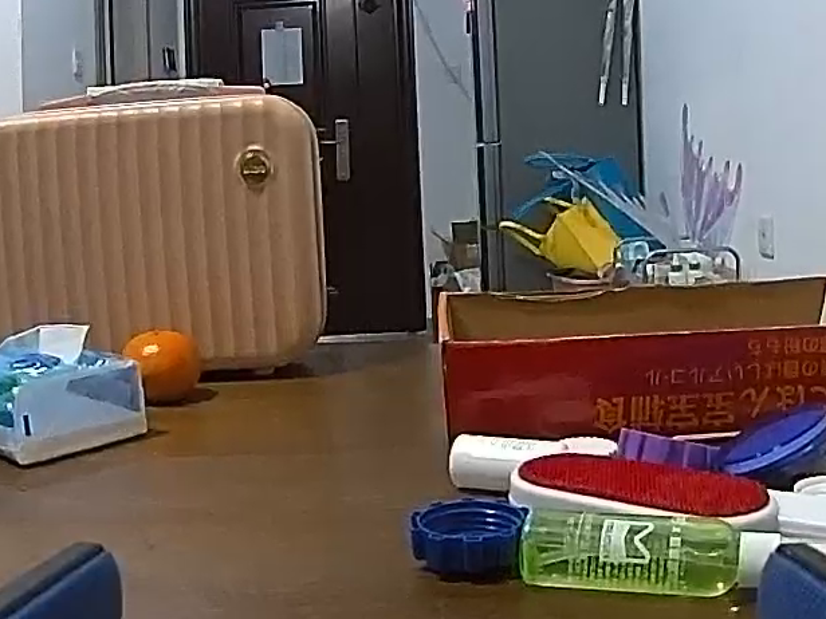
Input: When swapping the green spray bottle seen at x=637, y=554 and the blue cap seen at x=465, y=537, which object travels toward the left of the frame: the green spray bottle seen at x=637, y=554 or the blue cap seen at x=465, y=537?
(1) the blue cap
(2) the green spray bottle
Output: (2) the green spray bottle
Input: Suppose a detector swapped the horizontal pixel positions of the green spray bottle seen at x=637, y=554 and the blue cap seen at x=465, y=537, with x growing rightward. Would the x-value it gives the green spray bottle seen at x=637, y=554 be too large or too small?
(1) too large
(2) too small
Output: (2) too small
Input: Would tapping the open red cardboard box seen at x=697, y=359 from the right move it closer to the middle of the image?
(1) no
(2) yes
Output: (2) yes
